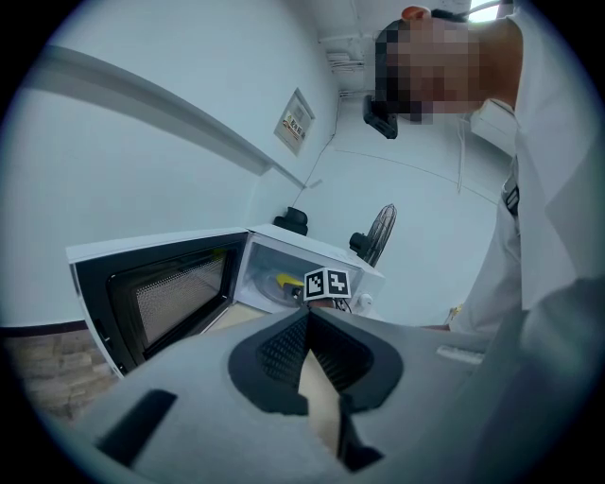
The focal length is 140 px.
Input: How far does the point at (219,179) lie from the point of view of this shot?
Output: ~96 centimeters
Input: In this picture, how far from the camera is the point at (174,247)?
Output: ~15 centimeters
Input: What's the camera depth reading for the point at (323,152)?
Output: ~176 centimeters
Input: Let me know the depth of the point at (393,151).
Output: ~142 centimeters
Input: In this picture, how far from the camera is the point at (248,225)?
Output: ~135 centimeters
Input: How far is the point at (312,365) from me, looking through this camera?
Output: ~30 centimeters
